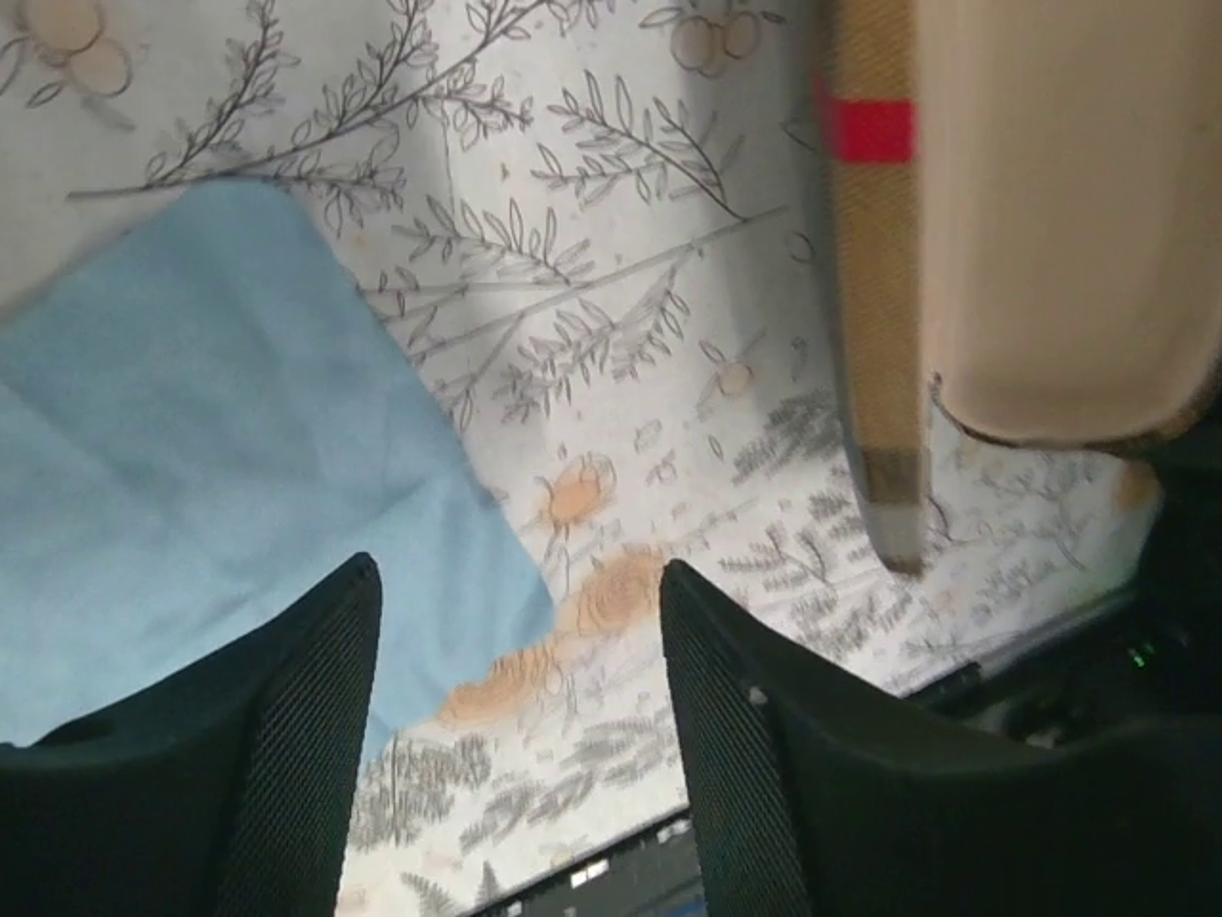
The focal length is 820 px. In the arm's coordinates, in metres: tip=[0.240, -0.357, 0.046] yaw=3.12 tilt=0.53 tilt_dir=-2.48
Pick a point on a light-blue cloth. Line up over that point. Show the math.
Light-blue cloth: pixel (73, 514)
Going straight down, the gripper lands at: (449, 465)
Error right in the picture ≈ -0.073 m
Error up in the picture ≈ 0.006 m (measured parallel to the ground, though from here the point appears below the landing spot)
Picture right, in the arm's axes = (cos(yaw), sin(yaw)) = (cos(3.12), sin(3.12)) = (-1.000, 0.022)
Picture up, in the arm's axes = (-sin(yaw), cos(yaw)) = (-0.022, -1.000)
Move = error right * picture right + error up * picture up = -0.073 * (-1.000, 0.022) + 0.006 * (-0.022, -1.000) = (0.073, -0.008) m
Goal = tip + move = (0.240, -0.357) + (0.073, -0.008) = (0.313, -0.365) m
Length of the move = sqrt(0.073^2 + (-0.008)^2) = 0.073 m
Lined up before moving (within 0.02 m)? 0.073 >= 0.02, so no
